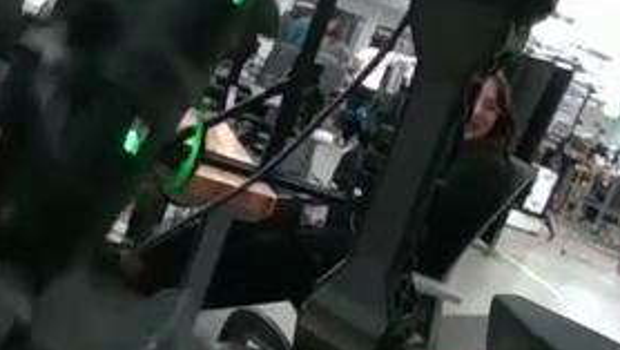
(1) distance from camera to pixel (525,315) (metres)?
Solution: approx. 0.095 m
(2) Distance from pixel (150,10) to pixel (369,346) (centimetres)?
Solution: approx. 34.6 cm
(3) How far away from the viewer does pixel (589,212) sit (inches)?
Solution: approx. 175.5 in
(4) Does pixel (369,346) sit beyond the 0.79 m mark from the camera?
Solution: no
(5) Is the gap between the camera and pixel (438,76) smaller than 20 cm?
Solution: no
